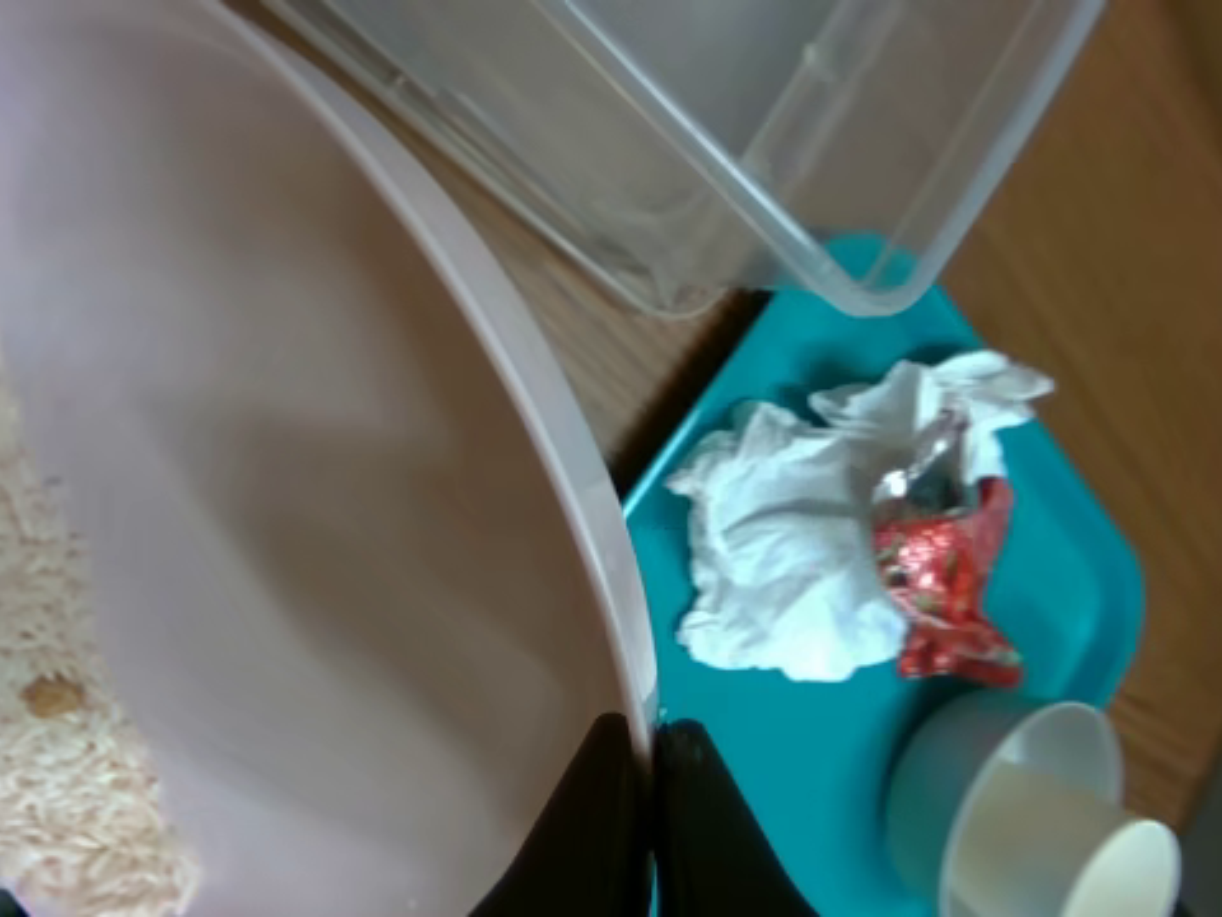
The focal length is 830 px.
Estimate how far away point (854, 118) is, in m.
0.295
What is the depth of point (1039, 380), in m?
0.331
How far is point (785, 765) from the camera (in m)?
0.340
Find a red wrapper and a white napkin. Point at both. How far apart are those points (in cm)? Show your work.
Red wrapper: pixel (933, 548), depth ~ 28.9 cm
White napkin: pixel (795, 612), depth ~ 30.7 cm
Offset in the image plane ~ 5.2 cm
Depth offset = 30.7 - 28.9 = 1.8 cm
Distance = sqrt(offset in the image plane**2 + depth offset**2) = sqrt(5.2**2 + 1.8**2) = 5.5 cm
